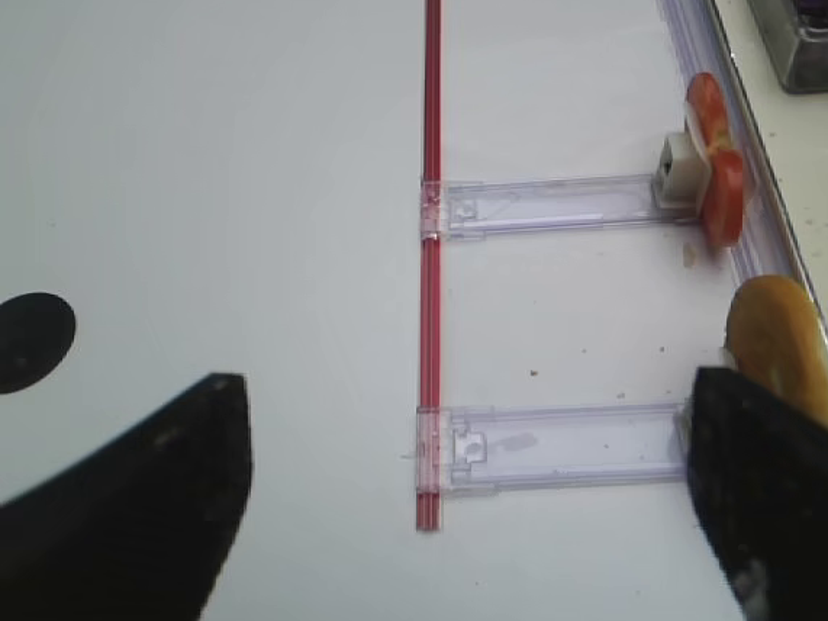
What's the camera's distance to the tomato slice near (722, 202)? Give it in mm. 338
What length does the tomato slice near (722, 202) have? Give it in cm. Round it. 5
